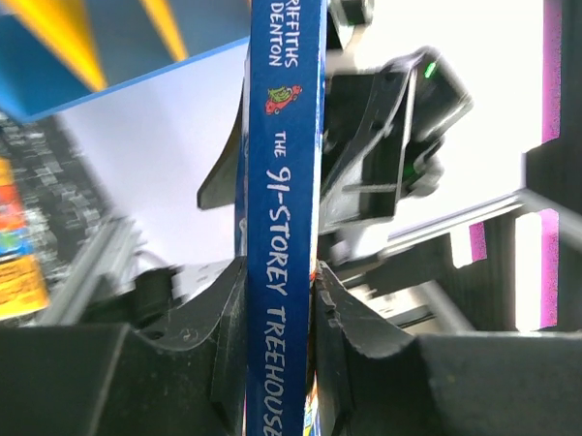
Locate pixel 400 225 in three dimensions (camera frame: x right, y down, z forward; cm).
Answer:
(27.8, 1.9, 96.3)

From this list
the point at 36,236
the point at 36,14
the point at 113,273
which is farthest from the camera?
the point at 113,273

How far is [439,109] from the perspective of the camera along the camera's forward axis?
1.042ft

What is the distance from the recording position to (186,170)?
32.25 inches

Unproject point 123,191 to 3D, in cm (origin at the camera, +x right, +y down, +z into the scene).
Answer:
(-36.5, -5.8, 81.5)

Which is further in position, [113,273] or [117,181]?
[117,181]

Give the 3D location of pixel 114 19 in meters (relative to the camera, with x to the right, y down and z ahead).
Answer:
(-0.288, -0.323, 0.608)

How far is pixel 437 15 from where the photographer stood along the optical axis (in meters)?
0.76

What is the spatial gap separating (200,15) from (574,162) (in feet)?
8.03

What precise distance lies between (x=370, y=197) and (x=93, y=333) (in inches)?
9.57

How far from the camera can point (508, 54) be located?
820 mm

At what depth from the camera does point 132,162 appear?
788 mm

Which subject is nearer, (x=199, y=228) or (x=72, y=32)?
(x=72, y=32)

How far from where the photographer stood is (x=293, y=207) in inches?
4.76

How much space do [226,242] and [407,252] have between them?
49.5 cm

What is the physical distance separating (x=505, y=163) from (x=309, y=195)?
3.194 ft

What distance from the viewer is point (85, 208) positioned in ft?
2.23

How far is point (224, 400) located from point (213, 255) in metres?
0.89

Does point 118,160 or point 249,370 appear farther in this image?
point 118,160

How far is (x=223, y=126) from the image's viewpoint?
78.6 cm

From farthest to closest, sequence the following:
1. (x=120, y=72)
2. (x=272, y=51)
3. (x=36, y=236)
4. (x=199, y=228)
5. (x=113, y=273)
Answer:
(x=199, y=228) → (x=113, y=273) → (x=120, y=72) → (x=36, y=236) → (x=272, y=51)

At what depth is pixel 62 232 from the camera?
1.921 feet

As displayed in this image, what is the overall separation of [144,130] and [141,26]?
21.6 cm
